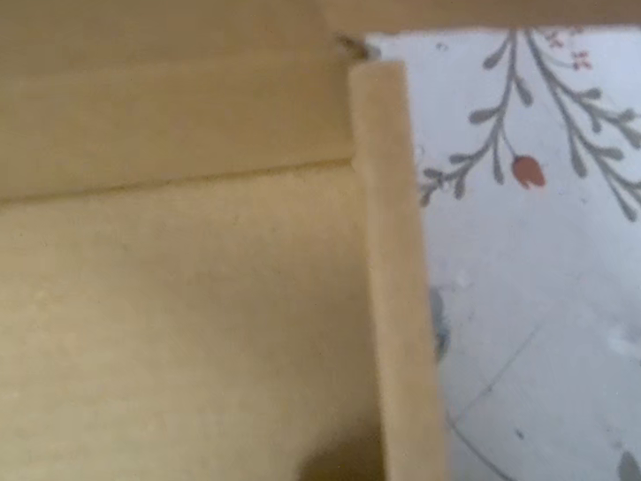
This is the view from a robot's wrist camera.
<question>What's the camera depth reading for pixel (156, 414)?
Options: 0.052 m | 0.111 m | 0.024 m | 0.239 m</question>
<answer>0.111 m</answer>
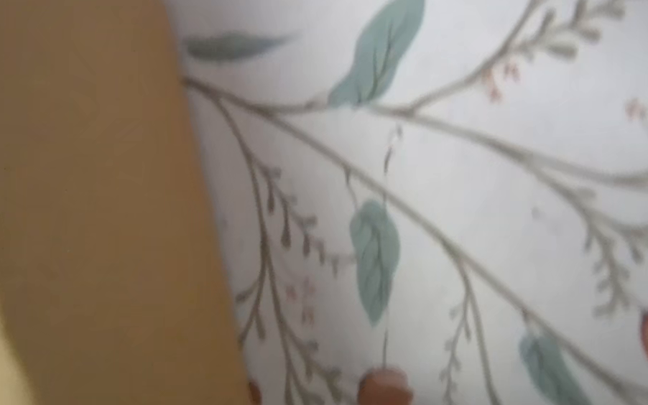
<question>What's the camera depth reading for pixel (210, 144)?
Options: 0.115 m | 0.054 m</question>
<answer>0.115 m</answer>
